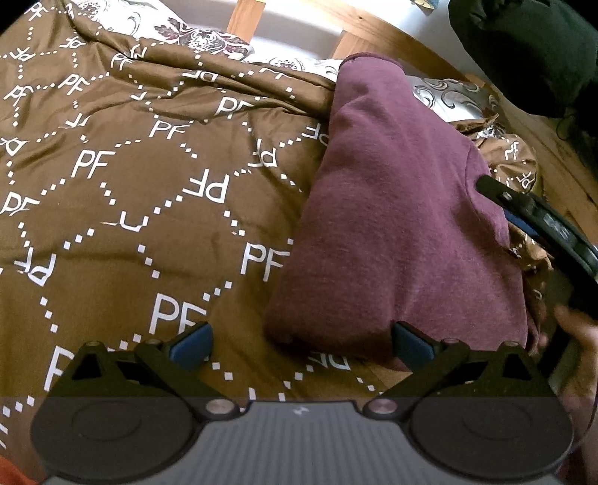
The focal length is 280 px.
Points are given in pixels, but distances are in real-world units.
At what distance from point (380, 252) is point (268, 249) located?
0.268 ft

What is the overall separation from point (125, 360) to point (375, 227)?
0.137 metres

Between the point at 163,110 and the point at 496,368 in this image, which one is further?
the point at 163,110

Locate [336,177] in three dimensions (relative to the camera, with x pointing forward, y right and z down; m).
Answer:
(0.169, 0.022, -0.052)

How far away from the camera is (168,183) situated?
183mm

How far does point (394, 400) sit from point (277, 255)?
0.147m

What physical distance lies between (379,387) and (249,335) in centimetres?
8.9

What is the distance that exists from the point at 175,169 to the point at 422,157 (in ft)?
0.611

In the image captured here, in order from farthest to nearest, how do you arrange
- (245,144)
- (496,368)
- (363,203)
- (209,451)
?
(245,144), (363,203), (496,368), (209,451)

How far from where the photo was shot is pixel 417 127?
0.626 feet

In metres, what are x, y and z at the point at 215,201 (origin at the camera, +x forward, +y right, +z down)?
(0.195, -0.064, -0.042)

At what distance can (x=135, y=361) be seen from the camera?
0.079 meters

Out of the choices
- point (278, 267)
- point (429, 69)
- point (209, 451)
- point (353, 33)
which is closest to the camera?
point (209, 451)

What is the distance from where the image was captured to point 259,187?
217 mm

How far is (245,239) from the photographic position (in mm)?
192

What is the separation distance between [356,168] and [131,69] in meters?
0.251

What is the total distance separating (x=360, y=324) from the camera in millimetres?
137

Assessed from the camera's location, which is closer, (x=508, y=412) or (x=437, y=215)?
(x=508, y=412)

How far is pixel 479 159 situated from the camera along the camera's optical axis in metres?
0.234

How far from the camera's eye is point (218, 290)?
16.6 centimetres

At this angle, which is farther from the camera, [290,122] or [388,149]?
[290,122]

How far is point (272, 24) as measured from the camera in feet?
1.121

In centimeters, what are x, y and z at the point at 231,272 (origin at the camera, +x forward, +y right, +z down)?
(17.7, -4.6, 0.9)
